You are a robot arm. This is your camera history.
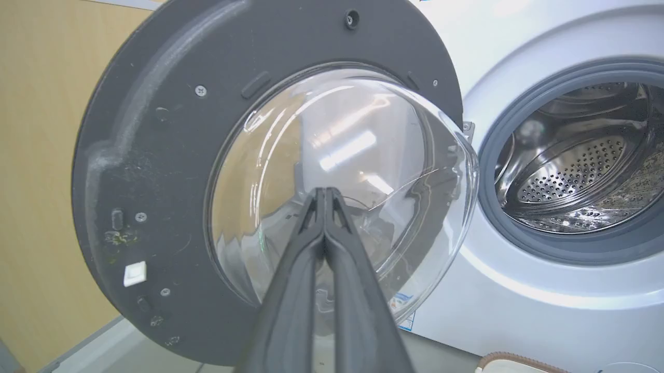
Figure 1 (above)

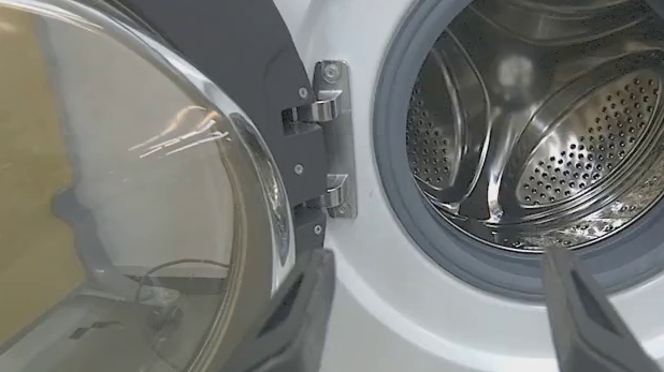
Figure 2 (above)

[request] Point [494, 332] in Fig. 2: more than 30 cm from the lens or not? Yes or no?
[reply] Yes.
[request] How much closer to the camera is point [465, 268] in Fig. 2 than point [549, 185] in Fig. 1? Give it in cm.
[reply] 18.2 cm.
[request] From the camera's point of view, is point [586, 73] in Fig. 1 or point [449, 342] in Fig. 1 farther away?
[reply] Point [449, 342] in Fig. 1.
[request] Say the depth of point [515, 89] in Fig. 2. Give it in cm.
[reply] ~77.7 cm.
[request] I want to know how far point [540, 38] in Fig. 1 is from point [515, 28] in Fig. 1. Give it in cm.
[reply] ~3.7 cm.
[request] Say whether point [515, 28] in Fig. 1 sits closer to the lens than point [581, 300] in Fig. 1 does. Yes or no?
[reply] Yes.
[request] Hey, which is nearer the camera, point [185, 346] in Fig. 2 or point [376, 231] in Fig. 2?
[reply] Point [185, 346] in Fig. 2.
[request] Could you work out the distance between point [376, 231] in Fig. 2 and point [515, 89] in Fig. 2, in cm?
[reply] ~41.1 cm.
